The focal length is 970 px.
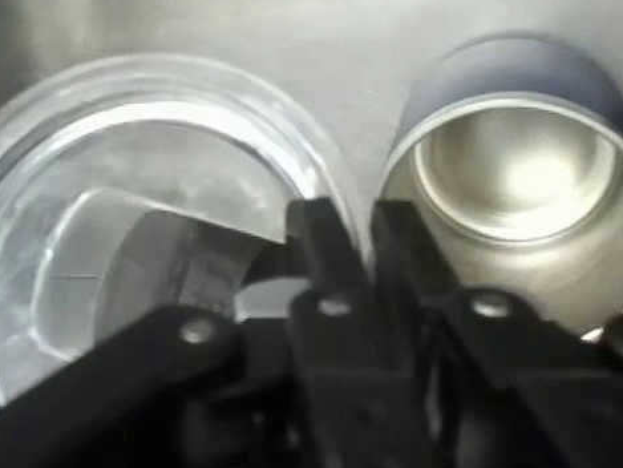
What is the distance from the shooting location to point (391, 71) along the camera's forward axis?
0.411 meters

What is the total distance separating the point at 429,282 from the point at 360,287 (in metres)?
0.012

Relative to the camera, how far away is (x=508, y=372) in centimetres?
11.6

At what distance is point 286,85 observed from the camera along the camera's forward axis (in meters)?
0.421

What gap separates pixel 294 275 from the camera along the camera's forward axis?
0.537 ft

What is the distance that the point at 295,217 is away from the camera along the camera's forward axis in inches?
6.62

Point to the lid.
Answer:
(134, 132)

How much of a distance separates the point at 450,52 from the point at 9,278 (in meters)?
0.256

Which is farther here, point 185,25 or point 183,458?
point 185,25

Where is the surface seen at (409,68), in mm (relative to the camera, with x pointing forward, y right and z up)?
(409, 40, 69)

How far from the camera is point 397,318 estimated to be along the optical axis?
148 mm

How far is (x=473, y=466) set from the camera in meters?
0.122

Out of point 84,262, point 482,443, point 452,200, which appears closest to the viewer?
point 482,443

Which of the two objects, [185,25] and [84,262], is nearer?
[84,262]

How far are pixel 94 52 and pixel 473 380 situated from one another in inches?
13.49

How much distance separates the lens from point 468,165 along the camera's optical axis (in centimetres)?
41.3

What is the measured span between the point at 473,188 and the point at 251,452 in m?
0.300

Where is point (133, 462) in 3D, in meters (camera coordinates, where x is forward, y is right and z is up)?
(0.108, -0.020, -0.025)
